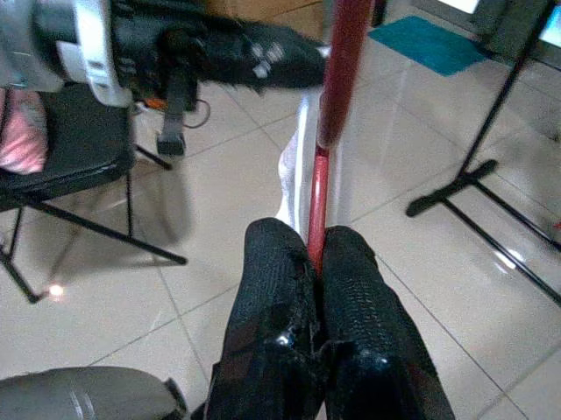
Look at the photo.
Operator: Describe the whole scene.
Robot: Two dark gripper fingers hold a red pole upright, with some white material hanging behind it. A black chair with something pink on it stands to the left, and the dark metal legs of a stand are on the right. A teal mat lies on the floor in the background.
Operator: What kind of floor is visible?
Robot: Glossy, pale tiles
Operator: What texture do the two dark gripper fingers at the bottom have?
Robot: Ribbed or woven-looking
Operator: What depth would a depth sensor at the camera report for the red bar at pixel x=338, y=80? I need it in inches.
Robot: 2.8 inches
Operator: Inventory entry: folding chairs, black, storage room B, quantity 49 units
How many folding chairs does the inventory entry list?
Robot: The entry lists 49 units.
